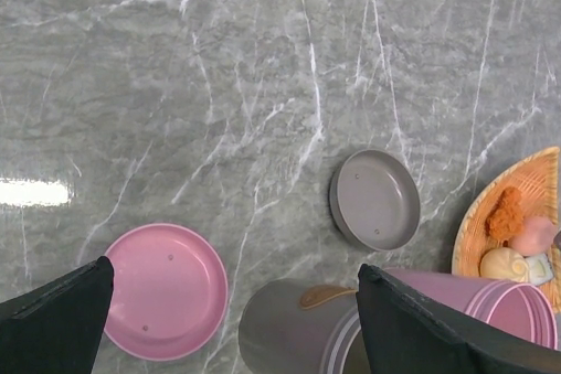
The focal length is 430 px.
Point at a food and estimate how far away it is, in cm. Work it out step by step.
Pixel: (500, 263)
Opposite edges: (482, 260), (527, 267)
Span in the image = √((527 − 482)² + (267 − 260)²) = 46 px
True span ≈ 5.3 cm
Depth = focal length × true span ÷ span in the image = 430 × 5.3 ÷ 46 = 49.5 cm
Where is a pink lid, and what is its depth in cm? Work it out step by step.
Pixel: (169, 298)
Opposite edges: (166, 224), (166, 360)
Span in the image = 360 − 224 = 136 px
True span ≈ 11.3 cm
Depth = focal length × true span ÷ span in the image = 430 × 11.3 ÷ 136 = 35.7 cm
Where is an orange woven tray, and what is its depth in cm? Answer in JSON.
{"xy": [535, 174], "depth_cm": 55.2}
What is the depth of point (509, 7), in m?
0.601
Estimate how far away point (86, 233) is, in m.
0.358
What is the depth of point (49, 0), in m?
0.347
